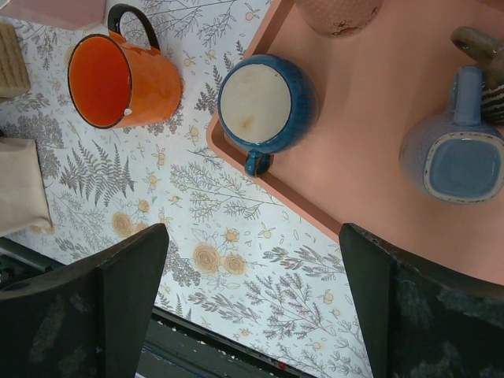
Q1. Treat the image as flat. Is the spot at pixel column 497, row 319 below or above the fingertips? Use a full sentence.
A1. In the image, the spot at pixel column 497, row 319 is below the fingertips.

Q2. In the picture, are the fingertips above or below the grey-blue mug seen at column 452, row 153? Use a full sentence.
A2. In the picture, the fingertips are below the grey-blue mug seen at column 452, row 153.

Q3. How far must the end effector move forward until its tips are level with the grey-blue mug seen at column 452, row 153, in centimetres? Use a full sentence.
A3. In the pointing direction, the distance still to close between the jaws and the grey-blue mug seen at column 452, row 153 is 5.4 centimetres.

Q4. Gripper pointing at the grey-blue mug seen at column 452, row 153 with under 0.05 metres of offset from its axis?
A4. no

